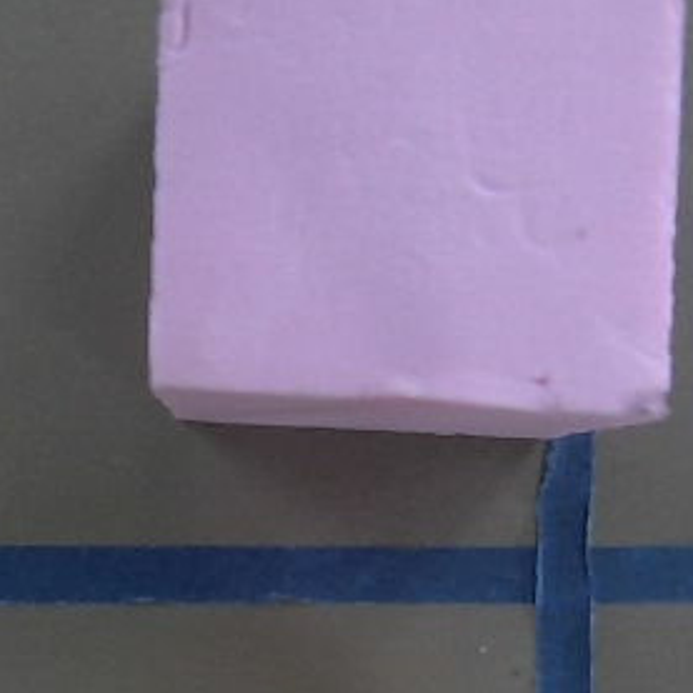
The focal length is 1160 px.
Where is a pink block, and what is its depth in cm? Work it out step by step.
Position in the image: (411, 166)
Endpoints: (157, 161), (677, 180)
Apparent size = √((677 - 157)² + (180 - 161)²) = 520 px
True size ≈ 6.1 cm
Depth = focal length × true size / apparent size = 1160 × 6.1 / 520 = 13.6 cm
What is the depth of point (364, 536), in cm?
19.5
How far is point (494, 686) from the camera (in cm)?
19.7
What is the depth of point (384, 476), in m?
0.20
